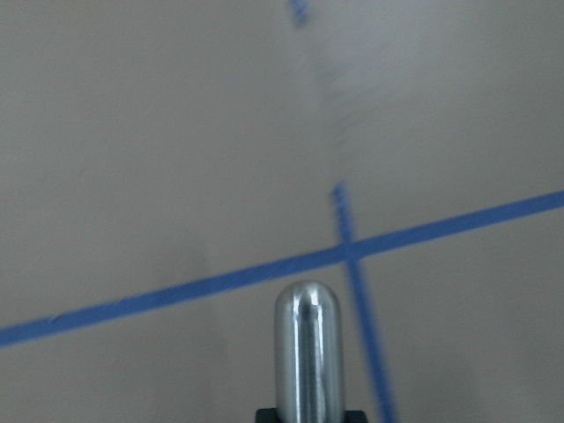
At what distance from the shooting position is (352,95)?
261 mm

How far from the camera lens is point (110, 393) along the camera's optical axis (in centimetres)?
21.8

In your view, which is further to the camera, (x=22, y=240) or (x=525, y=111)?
(x=525, y=111)

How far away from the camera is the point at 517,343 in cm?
23.8

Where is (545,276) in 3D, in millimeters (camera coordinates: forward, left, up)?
(247, -159, -38)

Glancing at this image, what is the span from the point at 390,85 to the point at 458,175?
2.82 inches

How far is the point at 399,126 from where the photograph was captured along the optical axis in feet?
0.851

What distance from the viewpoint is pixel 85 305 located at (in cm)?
22.7

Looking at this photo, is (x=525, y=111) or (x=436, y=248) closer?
(x=436, y=248)

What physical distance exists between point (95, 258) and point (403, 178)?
0.188m

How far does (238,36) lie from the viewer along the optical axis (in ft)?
0.870

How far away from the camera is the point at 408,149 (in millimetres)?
257

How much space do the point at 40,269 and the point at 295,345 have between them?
17.4cm

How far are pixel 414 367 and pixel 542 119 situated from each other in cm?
18.0

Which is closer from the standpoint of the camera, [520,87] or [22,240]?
[22,240]

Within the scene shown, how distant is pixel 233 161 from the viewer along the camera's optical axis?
24.9cm

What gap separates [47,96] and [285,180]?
0.155m

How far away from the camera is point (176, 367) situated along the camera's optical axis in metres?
0.223

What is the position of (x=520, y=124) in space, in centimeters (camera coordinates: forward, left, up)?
(26.6, -15.4, 5.8)

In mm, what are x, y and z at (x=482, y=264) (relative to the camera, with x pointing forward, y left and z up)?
(246, -120, -31)

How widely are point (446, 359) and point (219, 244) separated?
0.146 metres
